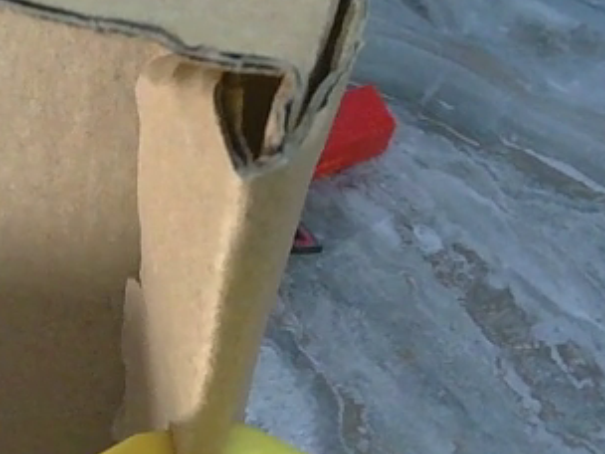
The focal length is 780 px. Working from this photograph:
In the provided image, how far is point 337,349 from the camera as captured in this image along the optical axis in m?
0.39

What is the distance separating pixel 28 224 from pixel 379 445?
282mm

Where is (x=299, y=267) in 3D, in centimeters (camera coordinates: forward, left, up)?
(40.4, 0.3, -2.1)

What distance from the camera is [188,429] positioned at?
0.265ft

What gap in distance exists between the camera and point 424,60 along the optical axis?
47.7cm

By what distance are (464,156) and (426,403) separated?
143mm

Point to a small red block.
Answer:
(351, 126)

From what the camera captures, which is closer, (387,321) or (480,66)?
(387,321)

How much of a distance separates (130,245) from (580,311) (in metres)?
0.34

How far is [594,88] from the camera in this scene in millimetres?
484

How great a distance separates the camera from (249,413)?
367 millimetres

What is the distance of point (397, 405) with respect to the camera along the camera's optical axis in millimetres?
381

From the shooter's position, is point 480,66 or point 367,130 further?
point 480,66

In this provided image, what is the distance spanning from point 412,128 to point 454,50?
6.6 centimetres

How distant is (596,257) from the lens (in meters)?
0.43

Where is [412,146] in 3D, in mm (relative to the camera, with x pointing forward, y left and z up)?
(448, -60, 46)

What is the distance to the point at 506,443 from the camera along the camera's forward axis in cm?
38.1
